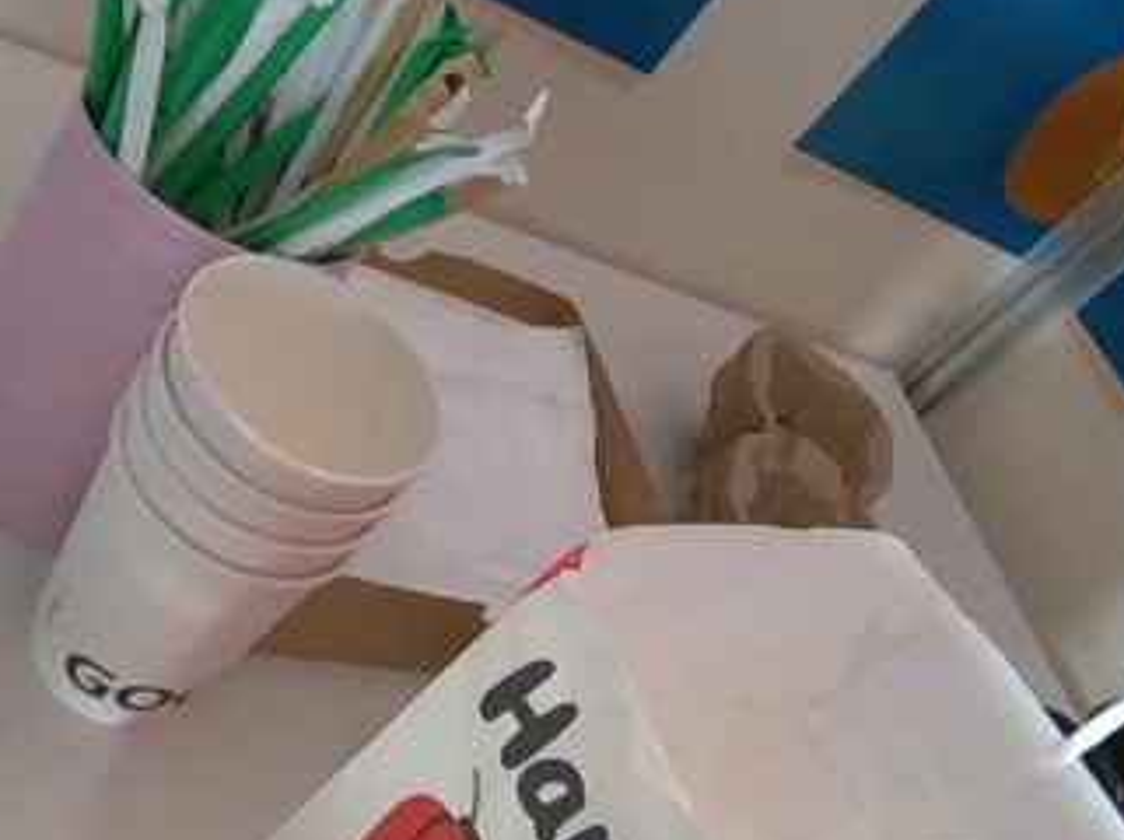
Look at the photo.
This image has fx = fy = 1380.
Horizontally in the camera view, the space between the white paper cup @ column 309, row 397 and the pink cup @ column 92, row 271 lies on which side of the white paper cup @ column 309, row 397, right or left?
Options: left | right
left
One statement says the pink cup @ column 92, row 271 is right of the image centre; another says it is left. Which should be accepted, the first or the second?
Options: the first | the second
the second
If you read the photo like a line of Hebrew text, does the white paper cup @ column 309, row 397 come before or after the middle?
Options: after | before
after
